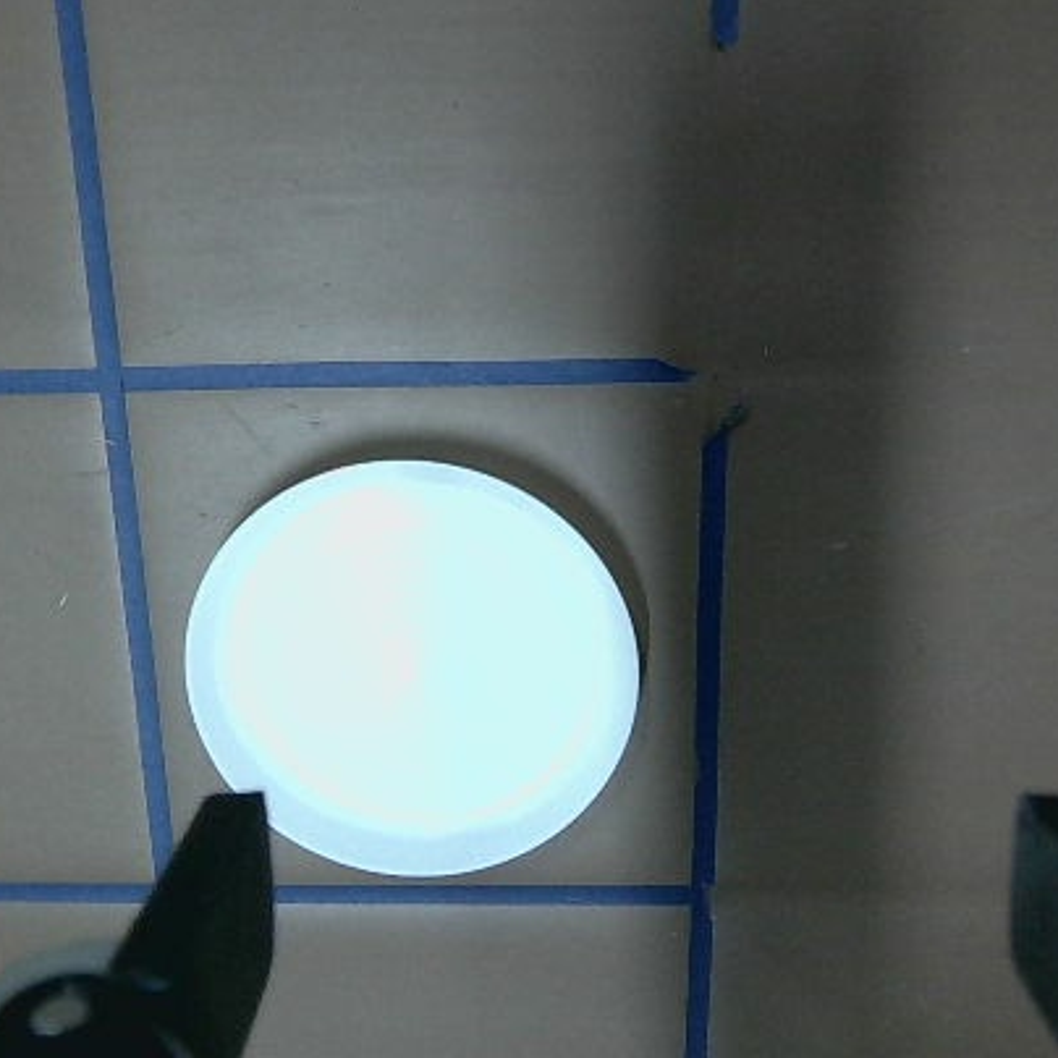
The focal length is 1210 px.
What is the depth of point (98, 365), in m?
0.475
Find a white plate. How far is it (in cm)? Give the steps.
Position in the image: (412, 645)
Edge pixels: (187, 667), (637, 667)
Span in pixels = 637 - 187 = 450 px
True span: about 18.2 cm
Distance = focal length * true span / span in pixels = 1210 * 18.2 / 450 = 48.9 cm
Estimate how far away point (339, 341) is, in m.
0.468
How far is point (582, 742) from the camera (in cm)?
50.0
